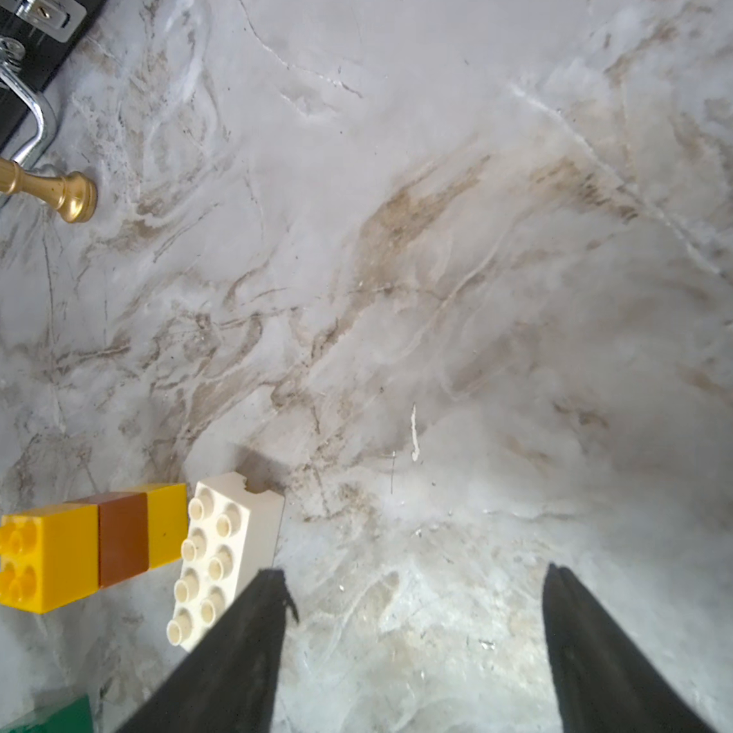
<question>How much reach is still needed along the approach axis to get level with the white brick at (226,556)?</question>
<answer>53 mm</answer>
<question>With 27 mm more along my pointing direction, would I still be short of the stick at (96,546)? Yes or no?</question>
<answer>yes</answer>
<question>How far should the hand move laterally to line up with the stick at (96,546)?</question>
<answer>left by 131 mm</answer>
<question>Determine the left-right offset of the white brick at (226,556) from the fingertips.</question>
<answer>left by 76 mm</answer>
